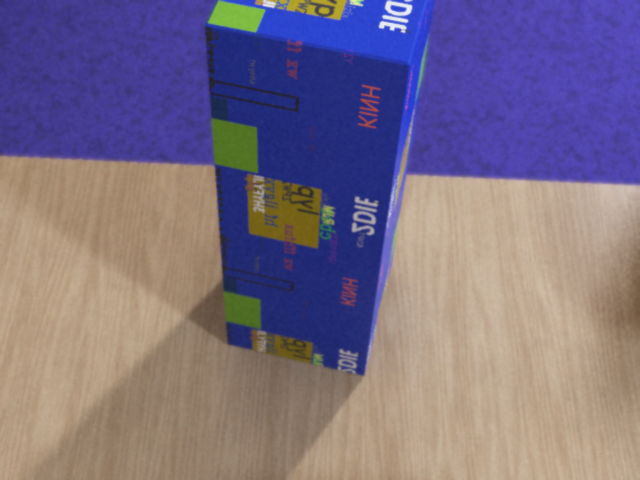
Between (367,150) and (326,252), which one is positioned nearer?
(367,150)

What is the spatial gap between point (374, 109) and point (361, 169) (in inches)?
1.23

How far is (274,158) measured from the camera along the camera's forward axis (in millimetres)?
366

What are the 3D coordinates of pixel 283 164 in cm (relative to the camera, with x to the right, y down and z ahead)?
(-1.4, -2.8, 36.8)

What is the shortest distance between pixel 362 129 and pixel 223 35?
58 millimetres

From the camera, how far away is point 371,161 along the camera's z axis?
0.35 m

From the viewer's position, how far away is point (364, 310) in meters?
0.43

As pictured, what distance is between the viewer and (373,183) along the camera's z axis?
36.4 centimetres

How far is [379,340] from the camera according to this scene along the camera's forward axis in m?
0.49

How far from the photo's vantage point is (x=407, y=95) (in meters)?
0.34

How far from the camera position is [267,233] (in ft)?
1.32

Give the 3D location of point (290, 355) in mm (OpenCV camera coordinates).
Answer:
(-14, 55, 475)

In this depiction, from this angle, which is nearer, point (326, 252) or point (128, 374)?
point (326, 252)

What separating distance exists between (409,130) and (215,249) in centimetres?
15.6

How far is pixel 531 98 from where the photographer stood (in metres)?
1.62

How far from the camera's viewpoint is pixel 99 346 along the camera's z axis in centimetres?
47.9

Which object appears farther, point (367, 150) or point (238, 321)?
point (238, 321)

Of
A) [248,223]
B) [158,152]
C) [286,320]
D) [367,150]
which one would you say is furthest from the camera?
[158,152]

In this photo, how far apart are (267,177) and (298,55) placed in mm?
65

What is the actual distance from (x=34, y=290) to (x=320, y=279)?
16.3 centimetres

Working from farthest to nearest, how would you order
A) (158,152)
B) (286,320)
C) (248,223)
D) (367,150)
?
(158,152)
(286,320)
(248,223)
(367,150)

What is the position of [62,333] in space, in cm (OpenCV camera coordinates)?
(-12.5, 4.6, 48.3)

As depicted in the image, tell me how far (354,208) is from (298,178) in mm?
25
